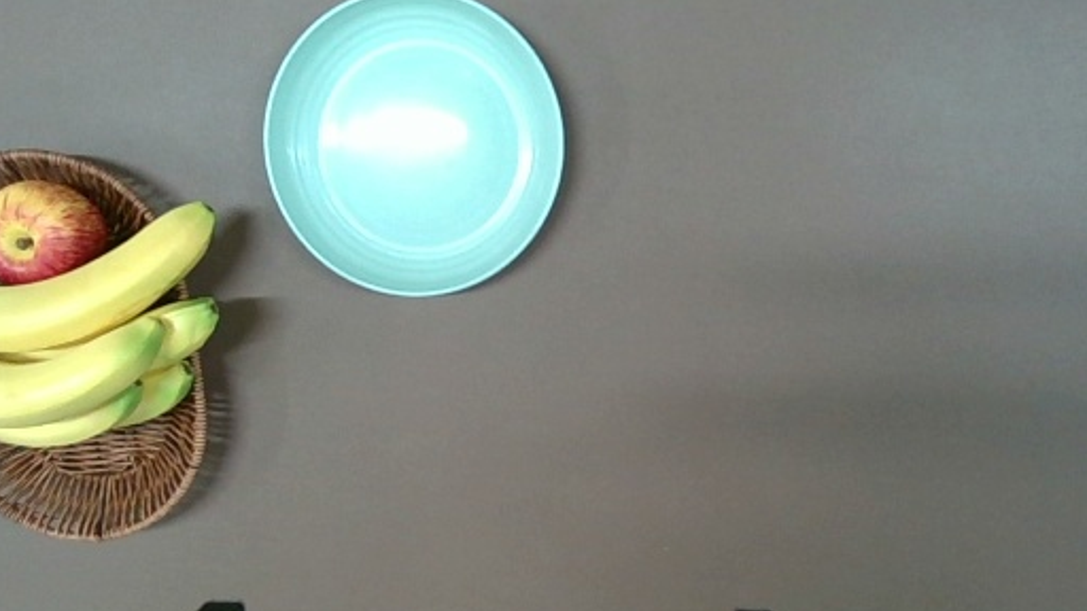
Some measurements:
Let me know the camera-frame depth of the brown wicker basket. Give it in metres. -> 0.611 m
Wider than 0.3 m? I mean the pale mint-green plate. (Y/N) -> N
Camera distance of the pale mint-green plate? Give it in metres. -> 0.555 m
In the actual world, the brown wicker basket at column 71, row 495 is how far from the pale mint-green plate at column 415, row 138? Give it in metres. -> 0.371 m
